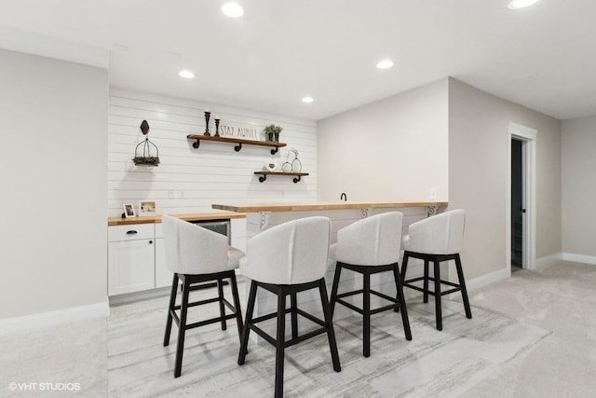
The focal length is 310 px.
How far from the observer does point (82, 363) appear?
7.16 feet

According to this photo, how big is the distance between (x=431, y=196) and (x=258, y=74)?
2386mm

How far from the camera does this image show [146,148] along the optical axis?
3.96 meters

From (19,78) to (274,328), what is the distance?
3015mm

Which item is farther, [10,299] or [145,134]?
[145,134]

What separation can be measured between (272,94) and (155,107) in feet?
4.97

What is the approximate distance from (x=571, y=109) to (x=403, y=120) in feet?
9.66

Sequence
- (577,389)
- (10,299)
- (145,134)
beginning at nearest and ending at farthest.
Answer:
(577,389)
(10,299)
(145,134)

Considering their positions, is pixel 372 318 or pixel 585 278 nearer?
pixel 372 318

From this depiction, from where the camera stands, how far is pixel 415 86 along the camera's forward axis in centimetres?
372

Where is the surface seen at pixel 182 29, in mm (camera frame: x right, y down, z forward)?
(-918, -1353, 2486)

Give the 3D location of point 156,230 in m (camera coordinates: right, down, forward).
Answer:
(-1.59, 0.36, 3.51)

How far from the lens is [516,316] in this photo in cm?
297

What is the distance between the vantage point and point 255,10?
2238 millimetres

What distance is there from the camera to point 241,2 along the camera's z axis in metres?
2.14

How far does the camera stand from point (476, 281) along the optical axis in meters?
3.81

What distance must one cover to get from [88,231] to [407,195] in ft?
11.5

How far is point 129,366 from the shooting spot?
2.14m

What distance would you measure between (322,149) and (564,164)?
4.18 m

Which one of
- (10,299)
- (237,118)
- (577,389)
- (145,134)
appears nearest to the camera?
(577,389)

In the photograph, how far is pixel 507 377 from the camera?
1.98m

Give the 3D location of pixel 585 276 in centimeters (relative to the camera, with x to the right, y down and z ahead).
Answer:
(405, 109, 439)

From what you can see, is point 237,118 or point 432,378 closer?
point 432,378
